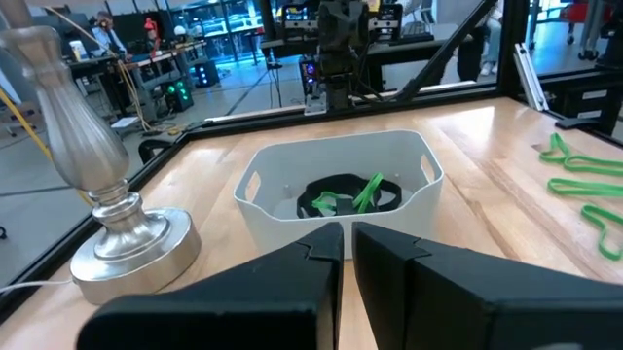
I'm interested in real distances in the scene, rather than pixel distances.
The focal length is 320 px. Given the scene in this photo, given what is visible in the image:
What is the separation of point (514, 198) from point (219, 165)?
464 millimetres

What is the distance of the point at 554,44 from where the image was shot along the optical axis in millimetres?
3588

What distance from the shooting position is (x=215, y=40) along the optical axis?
4.207 m

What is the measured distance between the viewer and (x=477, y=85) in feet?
2.340

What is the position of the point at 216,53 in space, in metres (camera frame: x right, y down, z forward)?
(-1.329, -1.697, 4.277)

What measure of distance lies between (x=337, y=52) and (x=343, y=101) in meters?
0.108

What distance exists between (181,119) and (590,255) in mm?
3844

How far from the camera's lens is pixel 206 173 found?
1.834ft

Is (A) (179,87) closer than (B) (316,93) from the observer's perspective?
No

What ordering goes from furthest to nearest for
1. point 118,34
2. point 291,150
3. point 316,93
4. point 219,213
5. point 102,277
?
point 118,34, point 316,93, point 219,213, point 291,150, point 102,277

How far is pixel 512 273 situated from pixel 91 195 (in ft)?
1.160

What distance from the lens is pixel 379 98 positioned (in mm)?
722

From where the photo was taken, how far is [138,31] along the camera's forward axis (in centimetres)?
375.1

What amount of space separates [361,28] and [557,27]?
4.318 m

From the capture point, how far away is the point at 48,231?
2139mm

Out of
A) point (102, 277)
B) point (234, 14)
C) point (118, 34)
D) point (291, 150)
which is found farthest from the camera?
point (234, 14)

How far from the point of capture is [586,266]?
0.857 feet

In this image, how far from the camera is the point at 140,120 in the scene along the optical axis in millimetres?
3648

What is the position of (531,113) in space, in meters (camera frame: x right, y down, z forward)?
(0.399, -0.119, 0.571)

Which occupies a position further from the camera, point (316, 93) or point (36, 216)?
point (36, 216)

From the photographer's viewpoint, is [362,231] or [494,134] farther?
[494,134]

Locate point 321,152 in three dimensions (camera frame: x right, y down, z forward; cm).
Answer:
(1.0, -3.3, 39.6)

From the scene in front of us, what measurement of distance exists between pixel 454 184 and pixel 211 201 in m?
0.338
